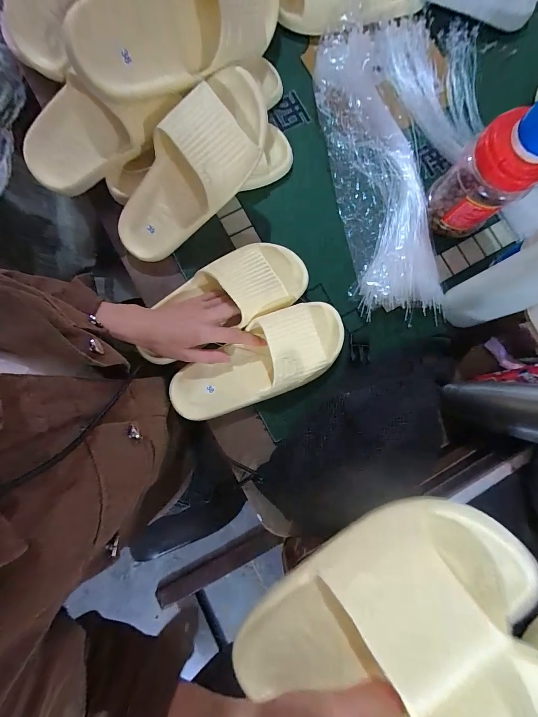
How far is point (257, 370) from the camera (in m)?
0.377
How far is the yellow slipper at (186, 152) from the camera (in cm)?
37.7
